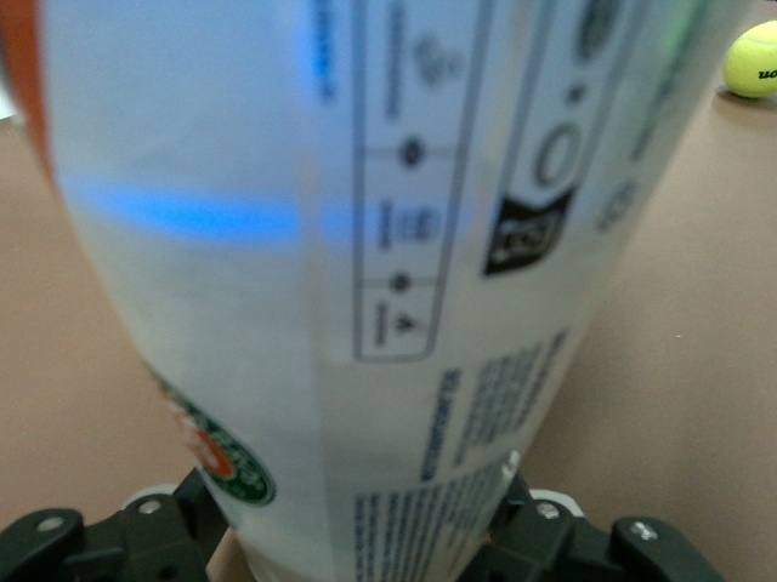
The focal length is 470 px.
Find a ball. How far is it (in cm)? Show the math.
Pixel: (750, 57)
Edges: (749, 29), (749, 97)
Span in pixels = 97 - 29 = 68 px
Real span ≈ 6.2 cm
Distance = focal length × real span / span in pixels = 470 × 6.2 / 68 = 42.9 cm
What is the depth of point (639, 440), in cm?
19.6
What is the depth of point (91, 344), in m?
0.222
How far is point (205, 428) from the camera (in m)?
0.071
